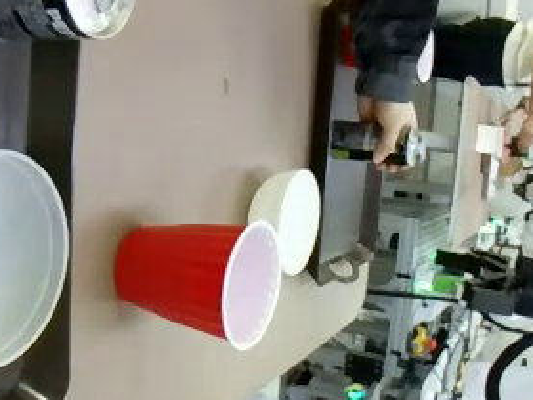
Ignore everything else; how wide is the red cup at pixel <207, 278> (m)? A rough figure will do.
0.08m

